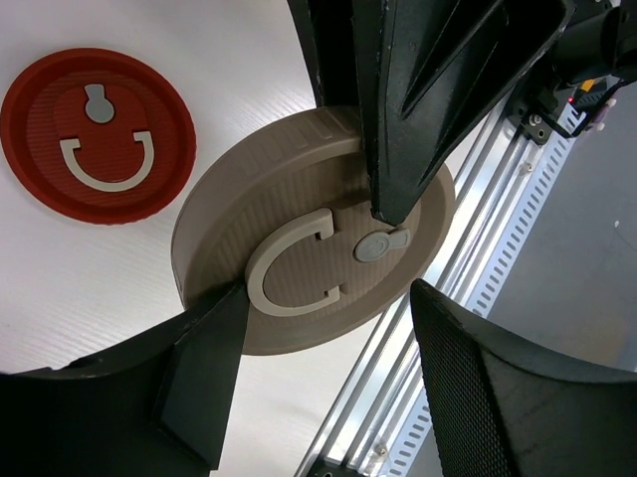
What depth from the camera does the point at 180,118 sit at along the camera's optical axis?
27.6 centimetres

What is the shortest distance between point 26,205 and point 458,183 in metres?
0.38

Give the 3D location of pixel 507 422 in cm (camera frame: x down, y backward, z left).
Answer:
(3.2, -6.7, -3.2)

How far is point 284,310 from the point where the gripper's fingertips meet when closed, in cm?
2.0

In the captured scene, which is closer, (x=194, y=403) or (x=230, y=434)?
(x=194, y=403)

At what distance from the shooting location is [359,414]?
0.39m

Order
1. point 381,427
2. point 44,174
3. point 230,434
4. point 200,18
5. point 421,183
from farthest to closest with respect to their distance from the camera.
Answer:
point 381,427, point 230,434, point 200,18, point 44,174, point 421,183

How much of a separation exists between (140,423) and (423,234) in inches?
4.94

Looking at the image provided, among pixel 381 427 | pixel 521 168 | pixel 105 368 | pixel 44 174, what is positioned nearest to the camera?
pixel 105 368

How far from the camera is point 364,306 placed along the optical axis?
182mm

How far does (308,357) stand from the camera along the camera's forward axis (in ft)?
1.19

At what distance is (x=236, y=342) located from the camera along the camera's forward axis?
13.2 centimetres

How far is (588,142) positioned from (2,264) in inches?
24.12

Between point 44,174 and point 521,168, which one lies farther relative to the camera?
point 521,168

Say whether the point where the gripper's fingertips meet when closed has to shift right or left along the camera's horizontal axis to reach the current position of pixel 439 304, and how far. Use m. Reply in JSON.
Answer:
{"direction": "right", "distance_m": 0.033}

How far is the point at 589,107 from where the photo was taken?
47.8cm

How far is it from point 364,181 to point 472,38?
53mm

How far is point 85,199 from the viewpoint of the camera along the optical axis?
0.26 meters

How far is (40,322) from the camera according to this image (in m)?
0.27

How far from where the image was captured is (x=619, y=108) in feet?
1.65

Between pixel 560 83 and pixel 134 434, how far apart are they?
1.684 ft

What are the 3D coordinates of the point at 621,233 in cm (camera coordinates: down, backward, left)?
(-0.9, -54.0, -41.9)

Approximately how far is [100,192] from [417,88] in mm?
237

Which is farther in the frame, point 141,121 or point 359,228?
point 141,121

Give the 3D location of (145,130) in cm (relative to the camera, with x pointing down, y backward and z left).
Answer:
(-7.5, -26.7, 12.3)

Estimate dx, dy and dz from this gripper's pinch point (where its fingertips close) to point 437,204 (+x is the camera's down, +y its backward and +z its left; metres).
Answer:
(-0.033, -0.003, -0.044)

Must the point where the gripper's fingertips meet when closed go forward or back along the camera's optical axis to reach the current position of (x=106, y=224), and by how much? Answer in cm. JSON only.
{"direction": "forward", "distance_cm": 11.6}
